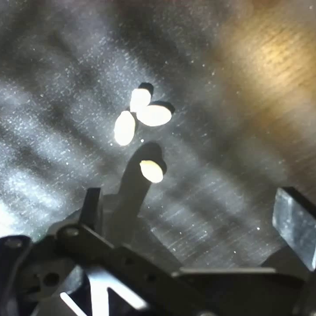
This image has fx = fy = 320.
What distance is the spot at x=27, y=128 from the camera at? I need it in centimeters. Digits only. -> 21.4
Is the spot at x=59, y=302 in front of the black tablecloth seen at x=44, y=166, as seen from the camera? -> No
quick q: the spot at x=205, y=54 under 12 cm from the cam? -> No
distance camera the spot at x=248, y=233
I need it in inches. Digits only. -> 10.1
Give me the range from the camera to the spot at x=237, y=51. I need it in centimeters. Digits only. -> 20.8
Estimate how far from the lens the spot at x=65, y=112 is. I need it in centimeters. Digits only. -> 21.2
